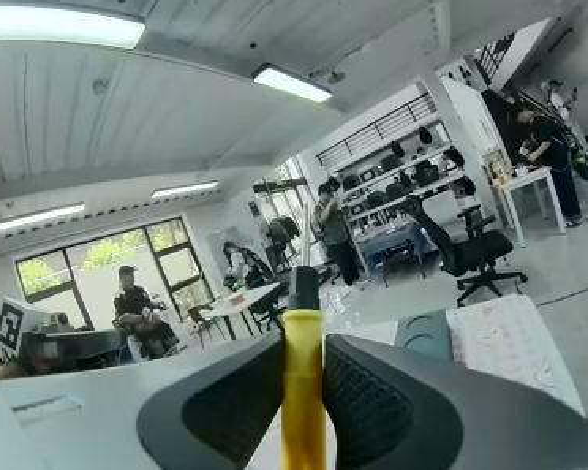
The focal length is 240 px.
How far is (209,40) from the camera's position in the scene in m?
1.490

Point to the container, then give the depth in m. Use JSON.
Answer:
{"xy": [422, 331], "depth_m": 0.593}

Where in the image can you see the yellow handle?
(301, 424)

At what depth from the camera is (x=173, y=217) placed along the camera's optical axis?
493.8 centimetres

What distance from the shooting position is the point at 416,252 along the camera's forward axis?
8.583ft

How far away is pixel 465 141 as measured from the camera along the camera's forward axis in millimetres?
2720

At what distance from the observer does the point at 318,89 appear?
7.390 ft

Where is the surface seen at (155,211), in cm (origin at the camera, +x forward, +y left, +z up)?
(466.6, 291.6, 47.0)

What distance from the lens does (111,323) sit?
3.825 m

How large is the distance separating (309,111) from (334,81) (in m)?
1.356

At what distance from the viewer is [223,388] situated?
7.8cm

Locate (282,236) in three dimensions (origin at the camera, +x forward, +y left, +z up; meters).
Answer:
(6.283, 0.316, -0.043)

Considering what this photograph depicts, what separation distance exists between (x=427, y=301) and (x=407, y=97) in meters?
8.134

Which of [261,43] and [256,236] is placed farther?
[256,236]

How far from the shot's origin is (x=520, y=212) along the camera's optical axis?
8.877ft

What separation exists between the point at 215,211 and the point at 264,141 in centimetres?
230.4

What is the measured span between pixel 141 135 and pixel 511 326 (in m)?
3.194

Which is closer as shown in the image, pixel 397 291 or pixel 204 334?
pixel 397 291

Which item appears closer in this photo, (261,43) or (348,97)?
(261,43)
